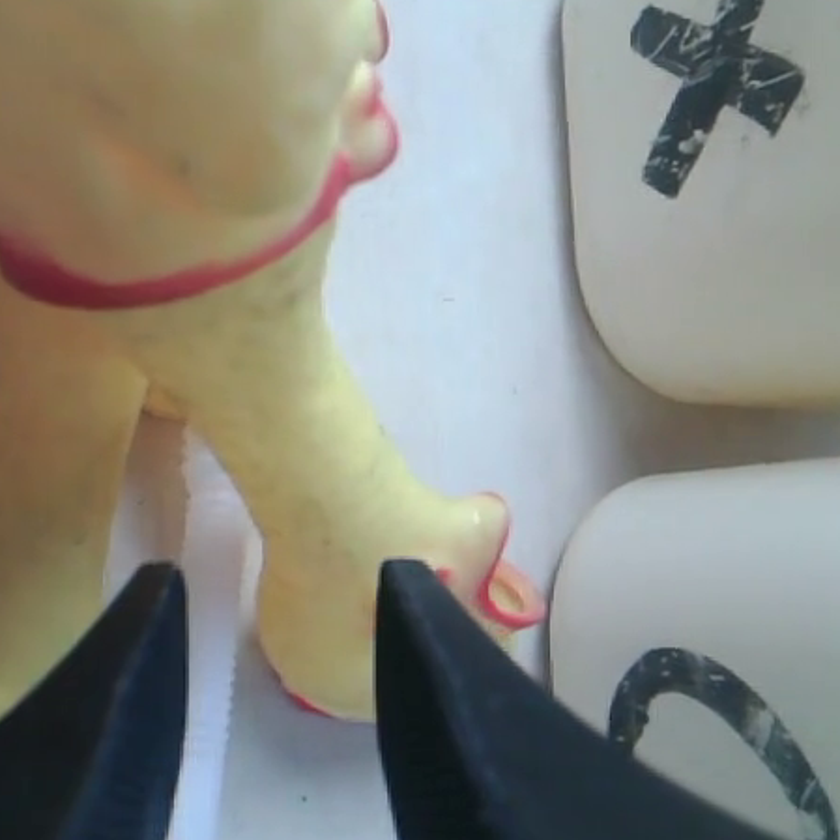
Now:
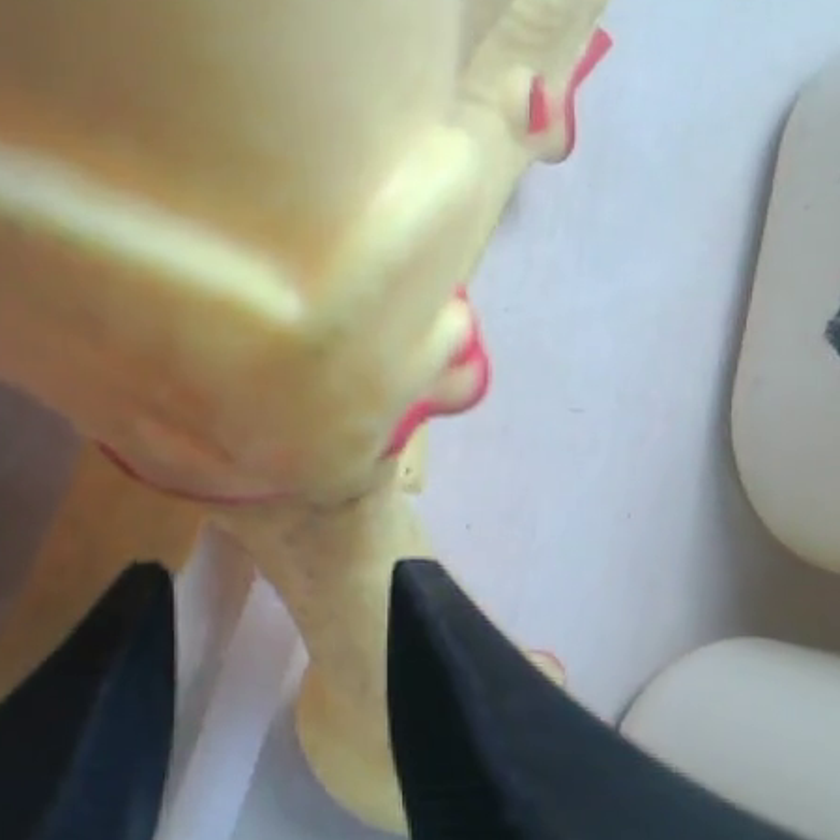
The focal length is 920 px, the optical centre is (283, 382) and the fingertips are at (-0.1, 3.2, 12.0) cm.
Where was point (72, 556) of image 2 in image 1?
[2, 486]
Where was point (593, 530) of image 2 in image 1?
[487, 405]
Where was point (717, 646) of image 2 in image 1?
[618, 492]
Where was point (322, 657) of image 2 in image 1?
[279, 528]
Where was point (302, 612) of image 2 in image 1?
[254, 475]
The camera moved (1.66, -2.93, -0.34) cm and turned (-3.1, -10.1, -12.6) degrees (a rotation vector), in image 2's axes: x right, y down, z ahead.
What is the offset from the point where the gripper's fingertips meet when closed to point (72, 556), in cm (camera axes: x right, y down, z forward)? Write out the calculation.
Match in image 1: (2, 486)
Lens distortion: small
With the camera's turn undone = (2, 486) rotated by (3.1, 10.1, 12.6) degrees = (162, 389)
Disparity in y = 389 - 556 = -167 px
Pixels from centre = 389 - 382 = 7 px
Depth = (focal length * move down - pixels from centre * move ahead) / disparity = (920 * (-2.93) - 7 * (-0.34)) / (-167) = (-2695.6 - (-2.38)) / (-167) = -2693.22 / (-167) = 16.1 cm
Right of the camera = (x - centre x) * depth / focal length = (72 - 283) * 16.1 / 920 = -3.7 cm
Down from the camera = (y - centre y) * depth / focal length = (556 - 382) * 16.1 / 920 = 3.0 cm
From the fingertips = (right, down, depth) - fingertips = (-3.7, 3.0, 16.1) - (-0.1, 3.2, 12.0) = (-3.6, -0.2, 4.1) cm
Between the fingers? no
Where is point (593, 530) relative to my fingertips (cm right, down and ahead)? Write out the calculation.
Match in image 1: (487, 405)
Lens distortion: small
With the camera's turn undone = (487, 405) rotated by (3.1, 10.1, 12.6) degrees = (659, 420)
Disparity in y = 420 - 530 = -110 px
Pixels from centre = 420 - 382 = 38 px
Depth = (focal length * move down - pixels from centre * move ahead) / disparity = (920 * (-2.93) - 38 * (-0.34)) / (-110) = (-2695.6 - (-12.92)) / (-110) = -2682.68 / (-110) = 24.4 cm
Right of the camera = (x - centre x) * depth / focal length = (593 - 283) * 24.4 / 920 = 8.2 cm
Down from the camera = (y - centre y) * depth / focal length = (530 - 382) * 24.4 / 920 = 3.9 cm
From the fingertips = (right, down, depth) - fingertips = (8.2, 3.9, 24.4) - (-0.1, 3.2, 12.0) = (8.3, 0.7, 12.4) cm
Between the fingers? no
